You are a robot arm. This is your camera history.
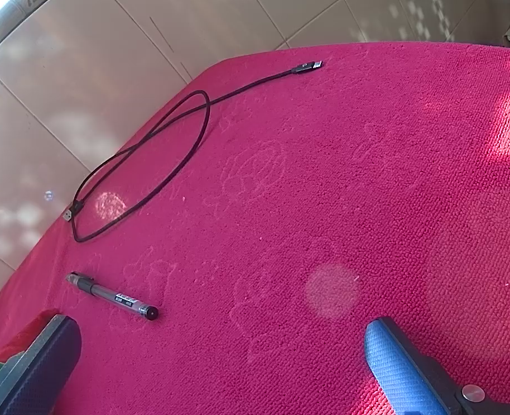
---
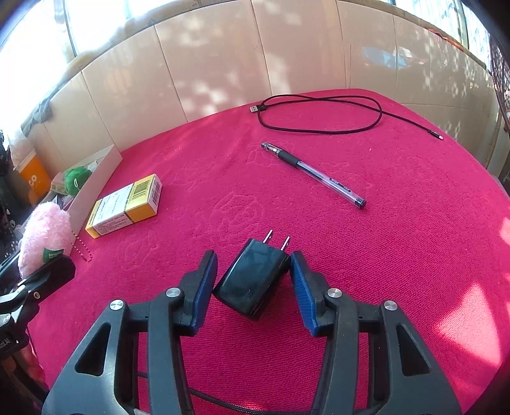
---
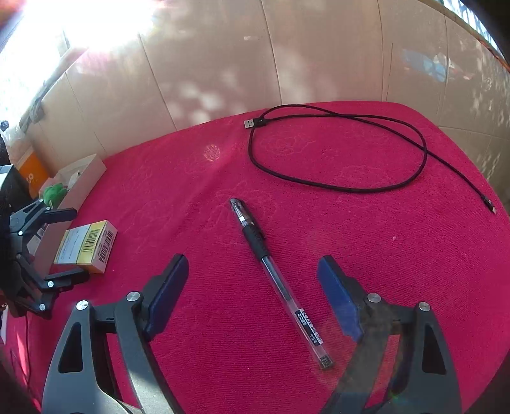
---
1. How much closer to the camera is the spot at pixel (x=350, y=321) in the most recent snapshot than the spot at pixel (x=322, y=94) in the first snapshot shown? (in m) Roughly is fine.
0.20 metres
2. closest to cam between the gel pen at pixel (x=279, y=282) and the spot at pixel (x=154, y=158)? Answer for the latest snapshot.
The gel pen at pixel (x=279, y=282)
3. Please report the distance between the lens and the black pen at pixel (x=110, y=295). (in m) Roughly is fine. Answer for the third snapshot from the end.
0.24 metres
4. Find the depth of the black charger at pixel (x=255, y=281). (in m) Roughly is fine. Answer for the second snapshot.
0.10 metres
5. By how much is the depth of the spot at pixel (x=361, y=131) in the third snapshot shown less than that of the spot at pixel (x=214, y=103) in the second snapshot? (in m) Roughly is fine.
0.17 metres
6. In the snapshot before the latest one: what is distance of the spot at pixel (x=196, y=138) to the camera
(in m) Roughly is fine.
0.32 metres
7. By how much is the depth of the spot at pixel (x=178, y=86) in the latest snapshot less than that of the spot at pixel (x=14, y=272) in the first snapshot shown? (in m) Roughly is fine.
0.18 metres
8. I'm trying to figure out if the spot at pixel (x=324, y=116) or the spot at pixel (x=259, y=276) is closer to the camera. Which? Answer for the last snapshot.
The spot at pixel (x=259, y=276)
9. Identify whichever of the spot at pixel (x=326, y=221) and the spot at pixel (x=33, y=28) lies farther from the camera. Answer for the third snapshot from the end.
The spot at pixel (x=33, y=28)
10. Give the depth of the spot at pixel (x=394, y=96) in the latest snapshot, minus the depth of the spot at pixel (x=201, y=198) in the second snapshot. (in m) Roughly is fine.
0.05 metres
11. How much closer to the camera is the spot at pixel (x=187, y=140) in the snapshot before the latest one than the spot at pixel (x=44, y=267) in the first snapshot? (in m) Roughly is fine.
0.06 metres
